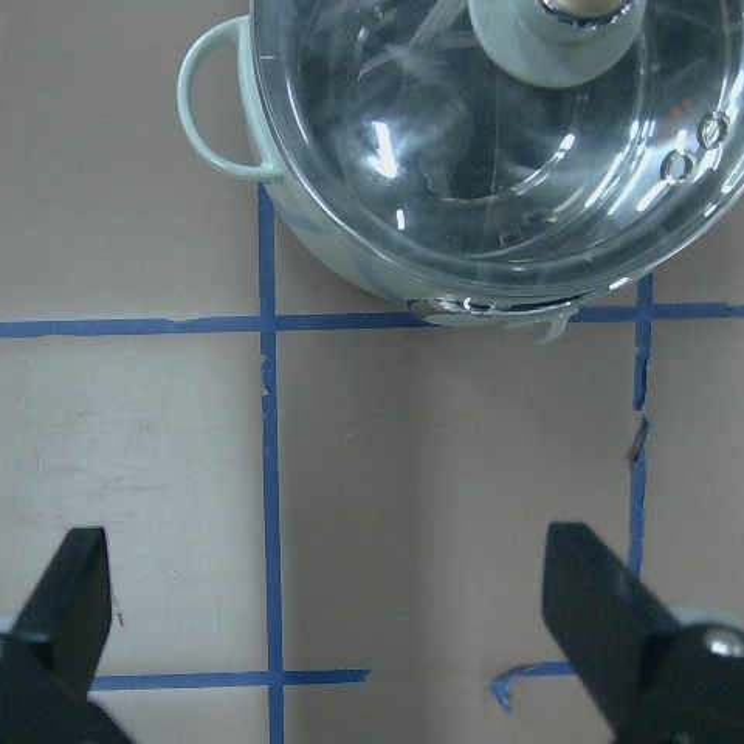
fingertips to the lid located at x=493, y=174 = 275 millimetres
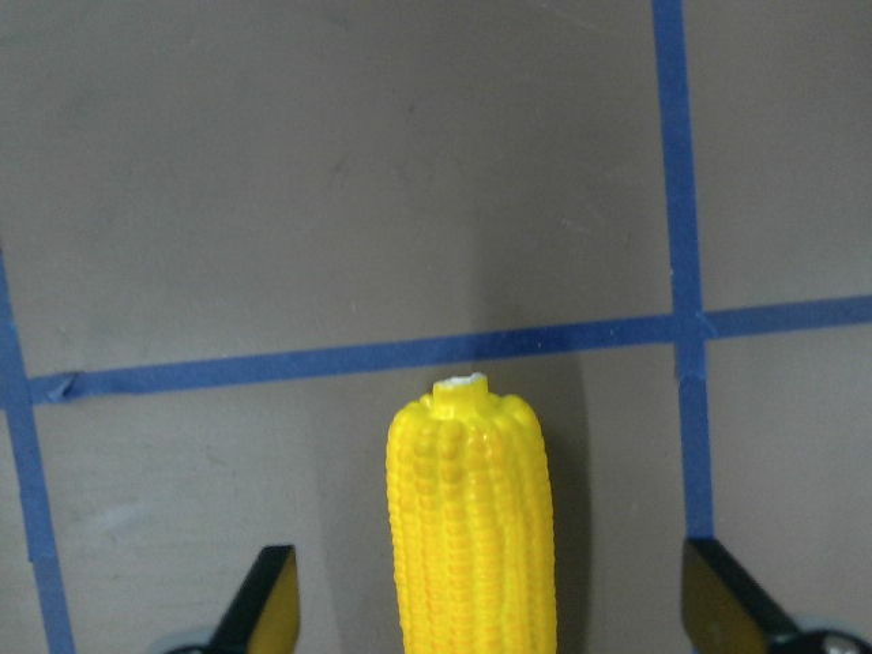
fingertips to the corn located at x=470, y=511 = 20 millimetres
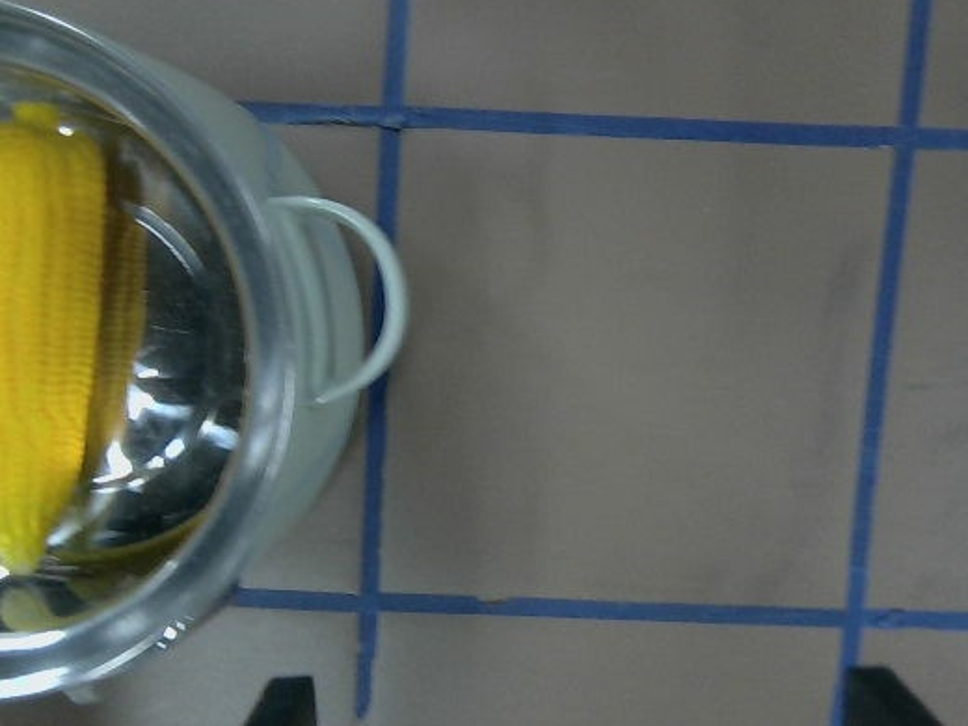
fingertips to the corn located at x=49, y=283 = 268 millimetres
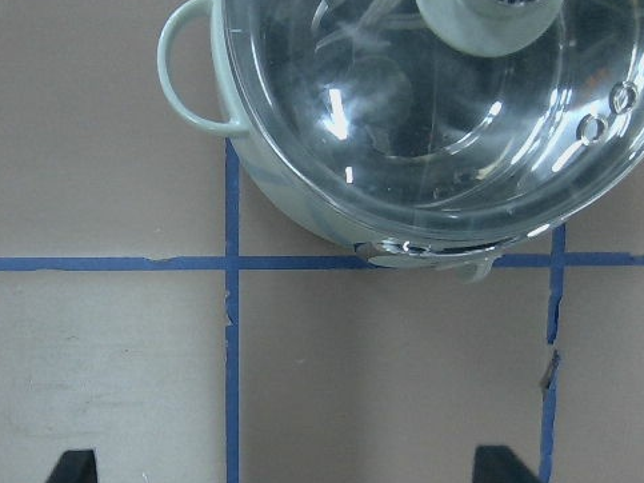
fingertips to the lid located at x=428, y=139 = 276 millimetres
